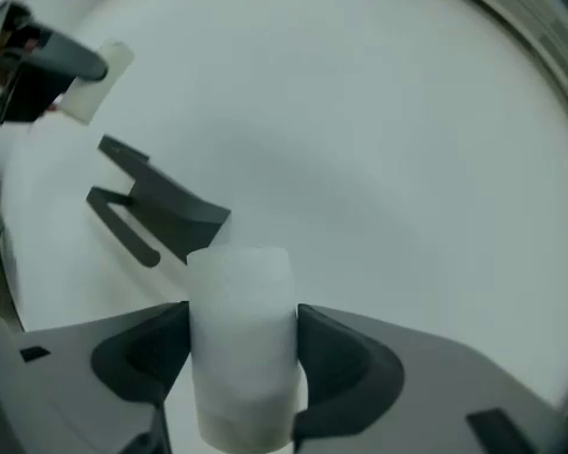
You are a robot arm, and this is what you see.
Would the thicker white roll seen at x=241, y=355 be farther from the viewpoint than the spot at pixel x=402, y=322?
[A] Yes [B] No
[B] No
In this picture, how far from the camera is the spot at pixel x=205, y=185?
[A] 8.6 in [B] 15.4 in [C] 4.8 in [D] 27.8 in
[A] 8.6 in
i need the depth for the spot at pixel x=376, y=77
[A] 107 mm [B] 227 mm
[B] 227 mm
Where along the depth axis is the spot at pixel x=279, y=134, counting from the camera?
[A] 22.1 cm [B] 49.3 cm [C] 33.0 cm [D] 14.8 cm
[A] 22.1 cm
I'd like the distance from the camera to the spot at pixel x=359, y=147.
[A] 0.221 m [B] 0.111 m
[A] 0.221 m
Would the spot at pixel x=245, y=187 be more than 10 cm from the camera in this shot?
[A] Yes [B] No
[A] Yes
